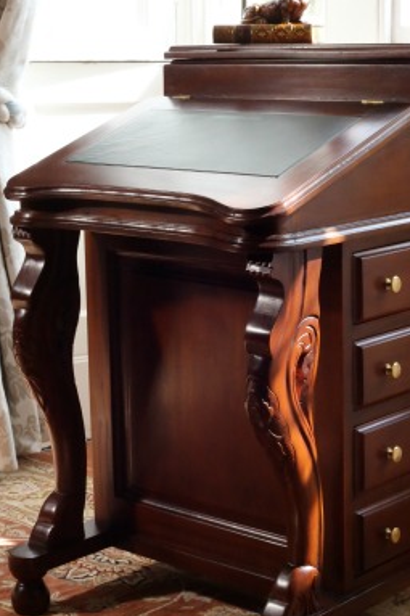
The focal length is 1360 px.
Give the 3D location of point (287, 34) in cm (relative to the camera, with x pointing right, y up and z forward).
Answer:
(19, 64, 315)

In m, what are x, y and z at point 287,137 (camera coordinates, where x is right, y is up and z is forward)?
(0.17, 0.36, 2.83)

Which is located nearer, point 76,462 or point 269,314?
point 269,314

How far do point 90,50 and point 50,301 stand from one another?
159cm

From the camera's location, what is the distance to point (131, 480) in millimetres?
3333

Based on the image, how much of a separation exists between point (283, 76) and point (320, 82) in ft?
0.33

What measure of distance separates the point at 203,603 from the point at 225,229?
3.37 ft

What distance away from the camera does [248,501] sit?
3.07 metres

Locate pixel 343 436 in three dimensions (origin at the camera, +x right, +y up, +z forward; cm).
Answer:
(29, -27, 285)

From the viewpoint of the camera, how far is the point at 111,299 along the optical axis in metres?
3.24

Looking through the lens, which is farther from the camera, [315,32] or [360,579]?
[315,32]

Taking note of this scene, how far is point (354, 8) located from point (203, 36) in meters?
0.75

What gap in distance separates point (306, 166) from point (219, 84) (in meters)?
0.58

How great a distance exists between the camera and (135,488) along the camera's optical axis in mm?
3322

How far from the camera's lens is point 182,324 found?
10.2ft

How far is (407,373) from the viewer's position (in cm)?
299

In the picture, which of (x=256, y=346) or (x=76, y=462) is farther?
(x=76, y=462)

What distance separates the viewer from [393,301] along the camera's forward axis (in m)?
2.91

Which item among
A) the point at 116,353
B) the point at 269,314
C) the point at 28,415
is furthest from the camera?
the point at 28,415

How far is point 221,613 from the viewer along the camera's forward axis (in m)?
3.16

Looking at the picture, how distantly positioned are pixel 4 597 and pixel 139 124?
1.18m

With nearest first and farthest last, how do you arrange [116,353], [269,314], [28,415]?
1. [269,314]
2. [116,353]
3. [28,415]

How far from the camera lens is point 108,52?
4.57 m
